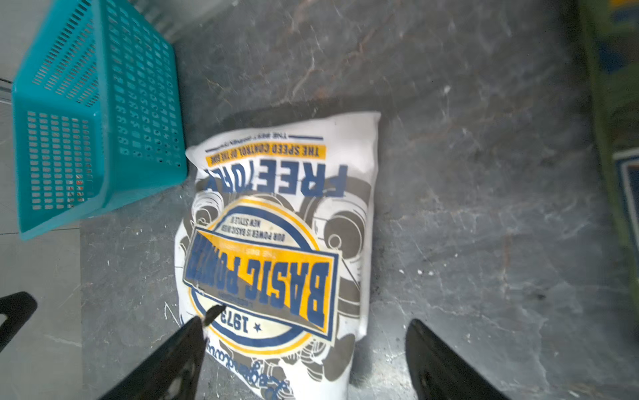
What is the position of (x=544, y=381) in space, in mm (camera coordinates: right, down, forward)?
(152, 109, 143)

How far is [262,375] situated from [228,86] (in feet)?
0.96

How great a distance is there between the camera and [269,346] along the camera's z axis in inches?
7.20

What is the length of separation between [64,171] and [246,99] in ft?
1.35

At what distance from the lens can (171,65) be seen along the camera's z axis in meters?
0.32

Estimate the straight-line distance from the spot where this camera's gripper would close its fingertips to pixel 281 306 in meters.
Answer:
0.09

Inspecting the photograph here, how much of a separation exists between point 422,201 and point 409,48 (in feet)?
0.38

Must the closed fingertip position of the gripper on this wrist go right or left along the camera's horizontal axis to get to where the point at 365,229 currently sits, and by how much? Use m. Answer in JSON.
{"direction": "right", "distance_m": 0.046}

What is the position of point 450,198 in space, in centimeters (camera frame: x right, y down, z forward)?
(10.7, -0.1, 16.8)

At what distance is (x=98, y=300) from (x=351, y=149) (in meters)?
0.58

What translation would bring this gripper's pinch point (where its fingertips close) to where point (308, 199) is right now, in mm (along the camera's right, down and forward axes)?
(1, -51, 91)

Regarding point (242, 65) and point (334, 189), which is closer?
point (334, 189)

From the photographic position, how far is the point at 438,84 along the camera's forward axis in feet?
0.56

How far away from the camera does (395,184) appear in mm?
187

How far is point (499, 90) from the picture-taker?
15.5cm

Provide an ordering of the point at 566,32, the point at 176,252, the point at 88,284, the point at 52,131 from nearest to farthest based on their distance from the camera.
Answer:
the point at 566,32 → the point at 176,252 → the point at 52,131 → the point at 88,284

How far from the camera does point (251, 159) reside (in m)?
0.20

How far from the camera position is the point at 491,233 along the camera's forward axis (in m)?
0.16

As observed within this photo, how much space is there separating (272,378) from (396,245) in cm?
14.5

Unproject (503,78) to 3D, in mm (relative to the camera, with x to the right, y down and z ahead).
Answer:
(135, -78, 154)

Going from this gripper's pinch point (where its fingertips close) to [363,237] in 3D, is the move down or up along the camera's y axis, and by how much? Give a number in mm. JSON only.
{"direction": "up", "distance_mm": 23}

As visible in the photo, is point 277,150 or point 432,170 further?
point 277,150

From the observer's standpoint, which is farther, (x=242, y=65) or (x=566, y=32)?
(x=242, y=65)

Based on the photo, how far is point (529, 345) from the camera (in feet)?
0.48

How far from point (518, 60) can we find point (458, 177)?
80mm

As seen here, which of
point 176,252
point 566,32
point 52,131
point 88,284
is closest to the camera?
point 566,32

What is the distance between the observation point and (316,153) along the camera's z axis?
0.19 meters
